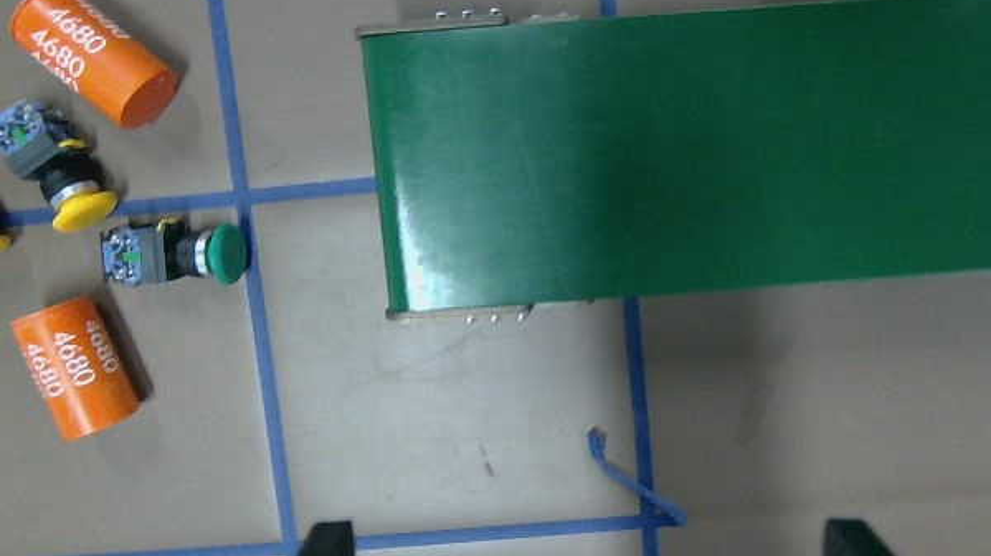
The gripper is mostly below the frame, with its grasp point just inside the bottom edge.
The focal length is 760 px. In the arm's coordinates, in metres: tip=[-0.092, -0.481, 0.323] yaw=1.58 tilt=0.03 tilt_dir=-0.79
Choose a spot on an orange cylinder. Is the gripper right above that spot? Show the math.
Orange cylinder: at (56, 25)
Going straight down, the gripper lands at: (567, 300)
Offset right in the picture ≈ -0.286 m
Offset up in the picture ≈ 0.155 m
Picture right, in the arm's axes = (cos(yaw), sin(yaw)) = (cos(1.58), sin(1.58)) = (-0.009, 1.000)
Picture up, in the arm's axes = (-sin(yaw), cos(yaw)) = (-1.000, -0.009)
Move = offset right · picture right + offset up · picture up = -0.286 · (-0.009, 1.000) + 0.155 · (-1.000, -0.009) = (-0.152, -0.287) m
New position = tip + move = (-0.092, -0.481) + (-0.152, -0.287) = (-0.244, -0.768) m
Length of the move = √((-0.152)² + (-0.287)²) = 0.325 m
Lined up (within 0.02 m)? 0.325 ≥ 0.02, so no
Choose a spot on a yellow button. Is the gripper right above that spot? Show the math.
Yellow button: at (78, 212)
Going straight down, the gripper lands at: (567, 300)
Offset right in the picture ≈ -0.289 m
Offset up in the picture ≈ 0.048 m
Picture right, in the arm's axes = (cos(yaw), sin(yaw)) = (cos(1.58), sin(1.58)) = (-0.009, 1.000)
Picture up, in the arm's axes = (-sin(yaw), cos(yaw)) = (-1.000, -0.009)
Move = offset right · picture right + offset up · picture up = -0.289 · (-0.009, 1.000) + 0.048 · (-1.000, -0.009) = (-0.045, -0.289) m
New position = tip + move = (-0.092, -0.481) + (-0.045, -0.289) = (-0.137, -0.770) m
Length of the move = √((-0.045)² + (-0.289)²) = 0.292 m
Lined up (within 0.02 m)? 0.292 ≥ 0.02, so no
